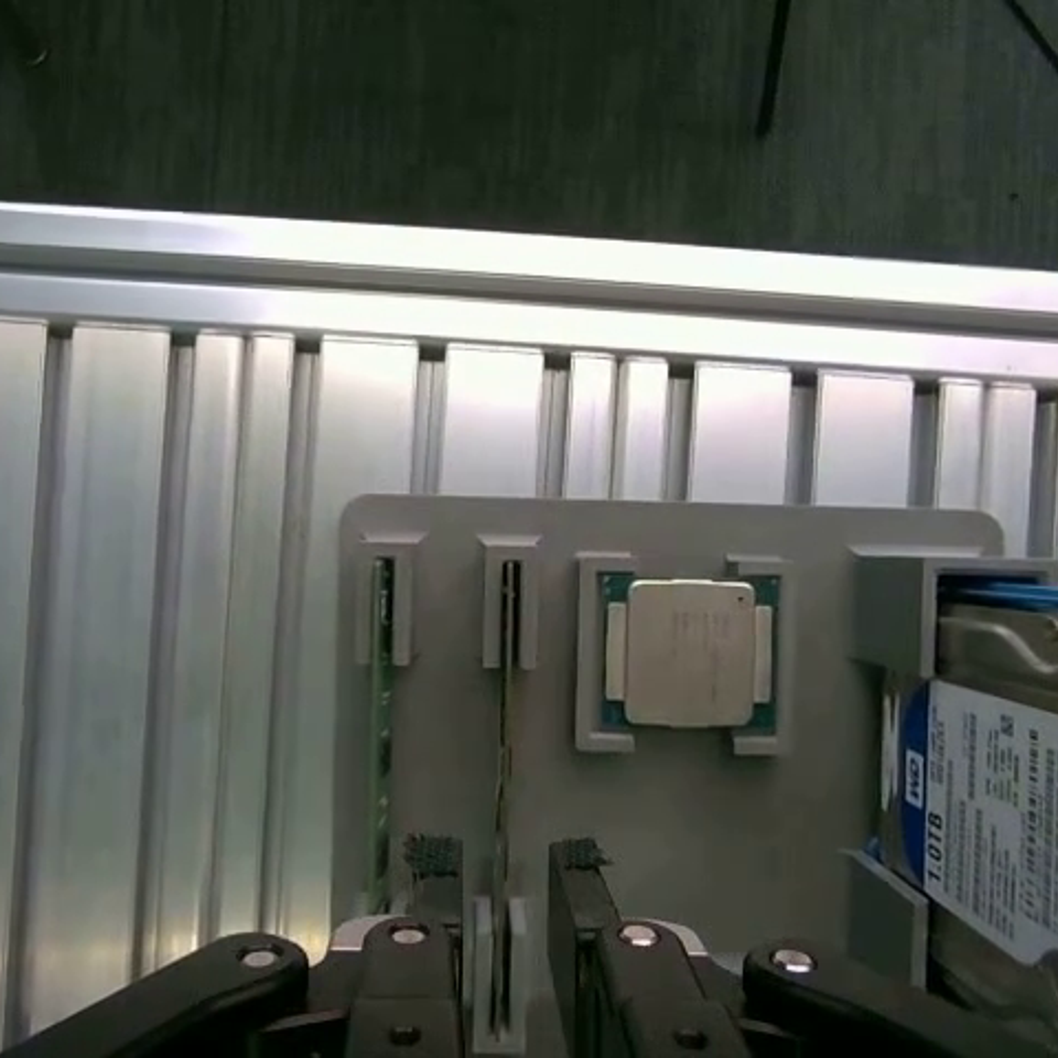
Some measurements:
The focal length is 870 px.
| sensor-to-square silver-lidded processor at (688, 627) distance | 25.5 centimeters. |
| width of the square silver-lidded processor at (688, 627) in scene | 3.8 centimeters. |
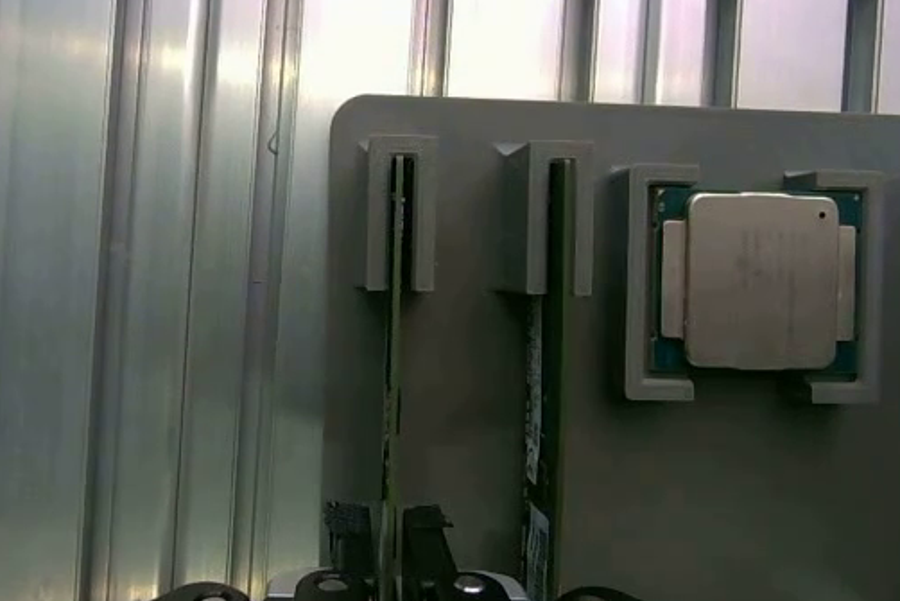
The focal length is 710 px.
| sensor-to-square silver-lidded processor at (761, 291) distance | 17.0 centimeters. |
